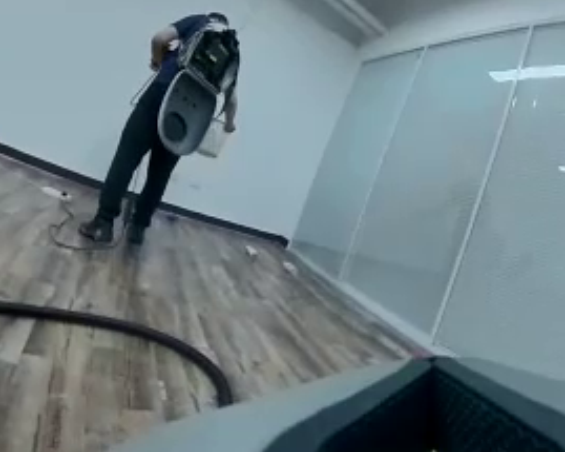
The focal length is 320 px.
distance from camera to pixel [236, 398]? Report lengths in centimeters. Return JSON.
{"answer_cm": 97}

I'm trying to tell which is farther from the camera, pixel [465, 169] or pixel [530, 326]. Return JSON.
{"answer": "pixel [465, 169]"}

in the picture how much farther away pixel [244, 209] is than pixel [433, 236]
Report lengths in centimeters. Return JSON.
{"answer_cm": 165}

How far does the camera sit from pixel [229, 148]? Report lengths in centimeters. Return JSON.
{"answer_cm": 338}

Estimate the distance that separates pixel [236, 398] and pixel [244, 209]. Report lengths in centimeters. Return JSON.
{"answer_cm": 271}

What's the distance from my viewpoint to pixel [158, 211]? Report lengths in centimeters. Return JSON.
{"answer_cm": 321}

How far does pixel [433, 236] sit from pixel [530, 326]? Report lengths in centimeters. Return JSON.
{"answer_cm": 88}

